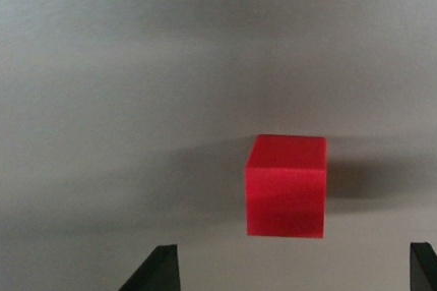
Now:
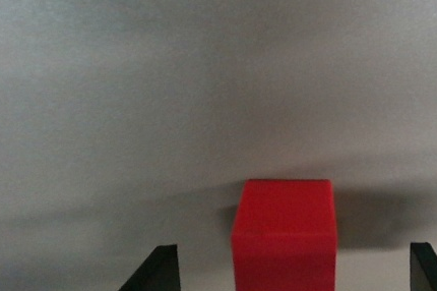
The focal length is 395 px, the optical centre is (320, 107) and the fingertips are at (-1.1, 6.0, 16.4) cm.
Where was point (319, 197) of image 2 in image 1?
[316, 148]
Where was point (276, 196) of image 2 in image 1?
[281, 146]
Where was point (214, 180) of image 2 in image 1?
[230, 135]
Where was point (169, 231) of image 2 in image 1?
[191, 177]
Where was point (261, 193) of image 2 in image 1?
[269, 143]
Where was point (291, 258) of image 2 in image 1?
[291, 189]
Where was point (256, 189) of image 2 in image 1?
[265, 141]
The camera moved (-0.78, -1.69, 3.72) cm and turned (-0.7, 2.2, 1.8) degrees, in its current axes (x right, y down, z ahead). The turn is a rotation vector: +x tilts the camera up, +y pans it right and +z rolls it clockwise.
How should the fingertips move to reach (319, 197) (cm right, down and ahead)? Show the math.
In image 1: (316, 148)
Lens distortion: small
Without the rotation = (316, 148) rotated by (0.7, -2.2, -1.8) degrees = (302, 144)
Disparity in y = 144 - 197 = -53 px
Pixels from centre = 144 - 107 = 37 px
Depth = (focal length * move down - pixels from centre * move ahead) / disparity = (395 * (-1.69) - 37 * 3.72) / (-53) = (-667.55 - 137.64) / (-53) = -805.19 / (-53) = 15.2 cm
Right of the camera = (x - centre x) * depth / focal length = (319 - 320) * 15.2 / 395 = 0.0 cm
Down from the camera = (y - centre y) * depth / focal length = (197 - 107) * 15.2 / 395 = 3.5 cm
From the fingertips = (right, down, depth) - fingertips = (0.0, 3.5, 15.2) - (-1.1, 6.0, 16.4) = (1.1, -2.5, -1.2) cm
Would closing now pinch that exact spot? no
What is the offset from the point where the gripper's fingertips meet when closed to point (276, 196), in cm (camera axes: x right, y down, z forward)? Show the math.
In image 1: (281, 146)
Lens distortion: small
Without the rotation = (281, 146) rotated by (0.7, -2.2, -1.8) degrees = (267, 143)
Disparity in y = 143 - 196 = -53 px
Pixels from centre = 143 - 107 = 36 px
Depth = (focal length * move down - pixels from centre * move ahead) / disparity = (395 * (-1.69) - 36 * 3.72) / (-53) = (-667.55 - 133.92) / (-53) = -801.47 / (-53) = 15.1 cm
Right of the camera = (x - centre x) * depth / focal length = (276 - 320) * 15.1 / 395 = -1.7 cm
Down from the camera = (y - centre y) * depth / focal length = (196 - 107) * 15.1 / 395 = 3.4 cm
From the fingertips = (right, down, depth) - fingertips = (-1.7, 3.4, 15.1) - (-1.1, 6.0, 16.4) = (-0.6, -2.6, -1.3) cm
Would closing now pinch that exact spot? no
